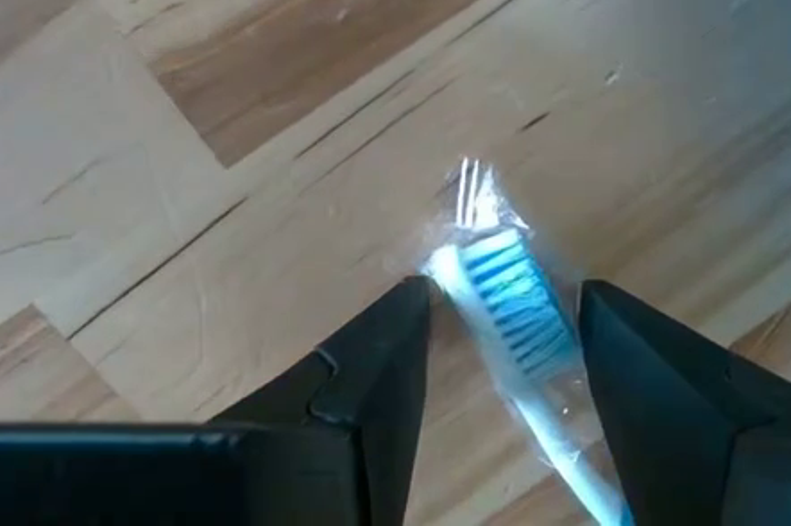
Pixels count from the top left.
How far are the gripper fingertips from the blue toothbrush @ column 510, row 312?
0.3 centimetres
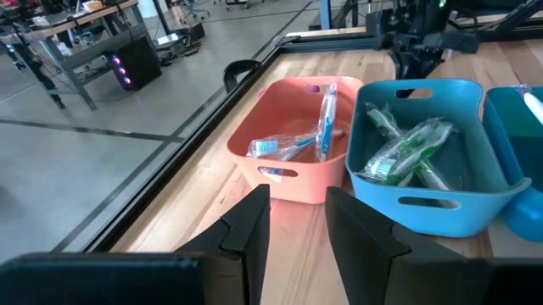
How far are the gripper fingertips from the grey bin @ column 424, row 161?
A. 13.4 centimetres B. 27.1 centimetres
B
